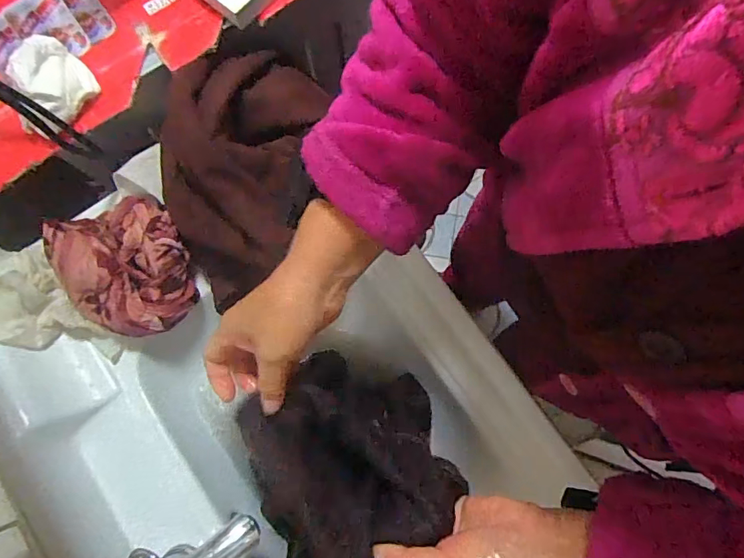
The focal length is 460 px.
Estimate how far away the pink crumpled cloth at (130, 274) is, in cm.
51.0
